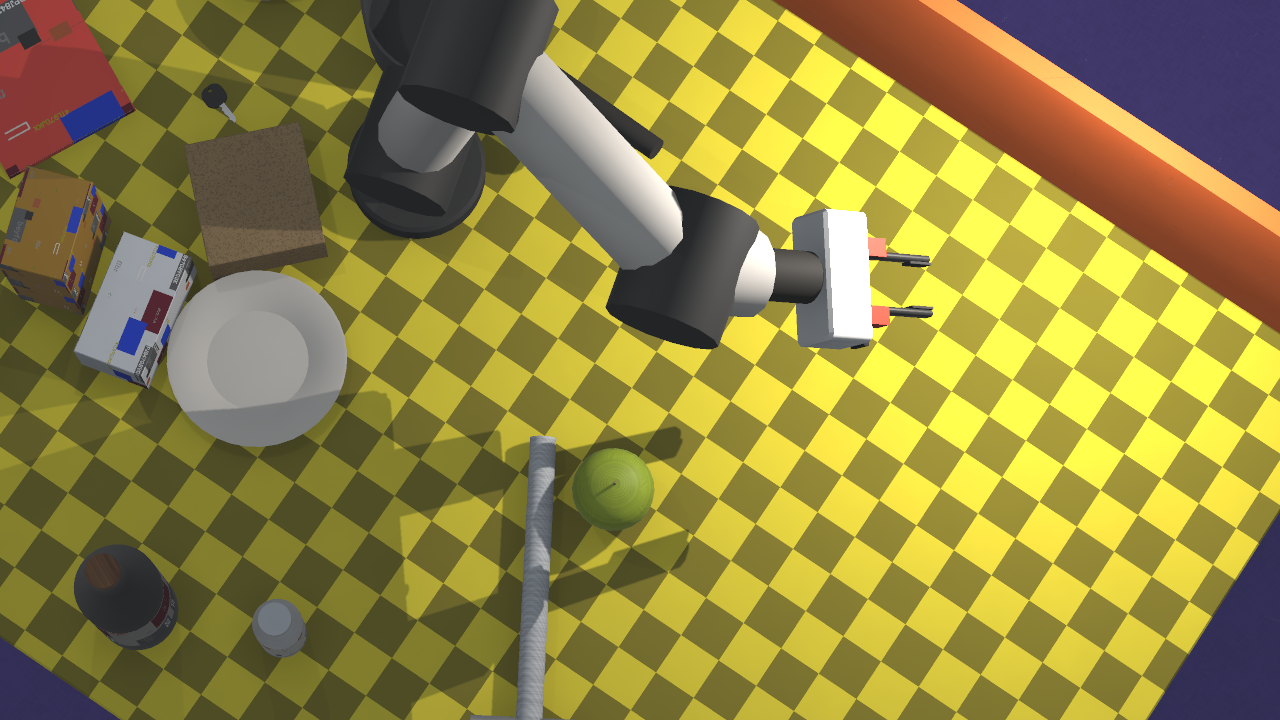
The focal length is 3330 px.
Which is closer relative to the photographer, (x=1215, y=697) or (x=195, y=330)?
(x=195, y=330)

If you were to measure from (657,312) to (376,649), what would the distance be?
1.805ft

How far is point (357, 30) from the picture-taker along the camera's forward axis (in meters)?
3.264

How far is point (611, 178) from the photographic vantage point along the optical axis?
9.065 ft

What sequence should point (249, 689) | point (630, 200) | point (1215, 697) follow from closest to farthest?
point (630, 200) → point (249, 689) → point (1215, 697)

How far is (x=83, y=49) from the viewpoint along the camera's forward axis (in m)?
3.237

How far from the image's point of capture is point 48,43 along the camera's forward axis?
3.237m

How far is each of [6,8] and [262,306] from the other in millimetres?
387

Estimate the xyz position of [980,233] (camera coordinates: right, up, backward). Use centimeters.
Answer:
(33.2, 12.3, -325.4)

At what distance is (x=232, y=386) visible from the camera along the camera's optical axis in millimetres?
3188

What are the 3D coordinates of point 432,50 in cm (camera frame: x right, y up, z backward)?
(-16.8, 25.0, -269.6)

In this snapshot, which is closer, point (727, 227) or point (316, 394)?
point (727, 227)

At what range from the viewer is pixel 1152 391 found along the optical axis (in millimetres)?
3233

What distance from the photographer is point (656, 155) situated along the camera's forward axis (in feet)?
10.676

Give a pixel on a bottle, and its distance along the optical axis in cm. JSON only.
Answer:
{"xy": [126, 597], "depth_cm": 292.3}

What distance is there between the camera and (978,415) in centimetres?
322.1

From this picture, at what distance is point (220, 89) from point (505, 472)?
467 mm

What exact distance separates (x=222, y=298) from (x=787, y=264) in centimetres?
61.6
